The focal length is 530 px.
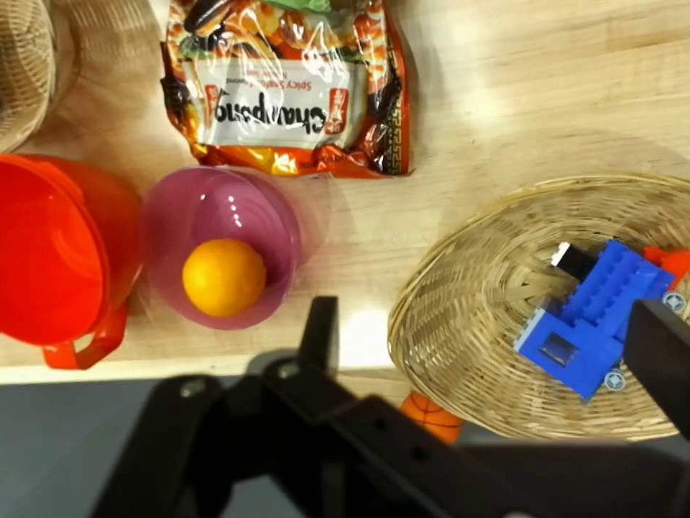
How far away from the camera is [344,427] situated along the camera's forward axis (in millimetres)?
89

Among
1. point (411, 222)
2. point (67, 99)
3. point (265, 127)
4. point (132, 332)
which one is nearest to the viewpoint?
point (265, 127)

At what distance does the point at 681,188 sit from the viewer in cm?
26.0

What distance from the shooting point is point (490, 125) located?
0.337m

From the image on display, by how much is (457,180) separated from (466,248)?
0.058 metres

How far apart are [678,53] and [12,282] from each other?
0.493 metres

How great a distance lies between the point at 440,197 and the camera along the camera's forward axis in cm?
36.0

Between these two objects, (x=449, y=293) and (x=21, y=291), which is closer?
(x=449, y=293)

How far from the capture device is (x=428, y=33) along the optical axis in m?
0.332

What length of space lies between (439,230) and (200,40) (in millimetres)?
196

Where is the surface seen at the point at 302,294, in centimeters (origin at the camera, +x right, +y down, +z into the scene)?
(-3.2, 2.8, 41.5)

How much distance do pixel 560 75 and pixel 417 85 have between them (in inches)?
3.54

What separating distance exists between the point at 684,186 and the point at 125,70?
0.379 metres

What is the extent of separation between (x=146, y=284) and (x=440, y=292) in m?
0.258

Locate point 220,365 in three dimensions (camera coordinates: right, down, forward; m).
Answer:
(-0.106, 0.091, 0.461)

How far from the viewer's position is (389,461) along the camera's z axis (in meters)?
0.081

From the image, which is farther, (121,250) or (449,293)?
(121,250)

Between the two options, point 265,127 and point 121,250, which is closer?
point 265,127

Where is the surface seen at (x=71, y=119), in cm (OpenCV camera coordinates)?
(-21.2, -10.9, 43.1)

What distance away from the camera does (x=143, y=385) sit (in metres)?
1.739

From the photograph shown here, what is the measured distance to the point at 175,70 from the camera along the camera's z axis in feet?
1.158

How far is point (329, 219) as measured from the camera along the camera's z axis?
390 mm

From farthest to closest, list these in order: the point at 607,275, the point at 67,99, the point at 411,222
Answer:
the point at 67,99, the point at 411,222, the point at 607,275
